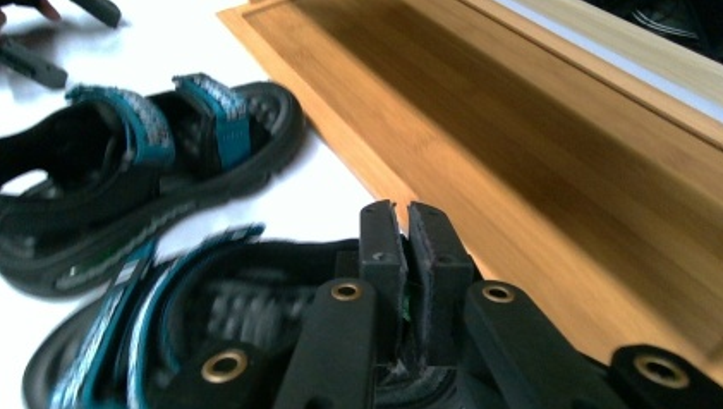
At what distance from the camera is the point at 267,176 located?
9.56 inches

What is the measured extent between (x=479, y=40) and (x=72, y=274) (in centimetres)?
34.2

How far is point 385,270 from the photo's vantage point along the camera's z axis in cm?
7.9

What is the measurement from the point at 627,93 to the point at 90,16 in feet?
1.703

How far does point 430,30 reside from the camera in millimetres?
341

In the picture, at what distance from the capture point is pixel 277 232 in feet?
0.755

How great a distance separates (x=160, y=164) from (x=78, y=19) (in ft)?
1.112

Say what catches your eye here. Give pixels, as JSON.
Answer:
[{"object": "sandal", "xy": [170, 334]}]

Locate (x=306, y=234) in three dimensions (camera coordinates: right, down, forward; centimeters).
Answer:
(-3.3, 1.8, 22.8)

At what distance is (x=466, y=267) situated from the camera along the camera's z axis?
7.7cm

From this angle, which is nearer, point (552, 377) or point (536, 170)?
point (552, 377)

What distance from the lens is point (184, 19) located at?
1.250 ft

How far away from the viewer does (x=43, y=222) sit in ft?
0.562

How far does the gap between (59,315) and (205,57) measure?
0.239 m

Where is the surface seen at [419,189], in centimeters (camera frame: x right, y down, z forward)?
(3.7, -0.9, 23.7)

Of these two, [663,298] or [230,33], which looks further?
[230,33]

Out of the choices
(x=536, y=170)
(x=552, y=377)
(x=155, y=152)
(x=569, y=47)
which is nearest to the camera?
(x=552, y=377)

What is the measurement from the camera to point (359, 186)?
0.811ft
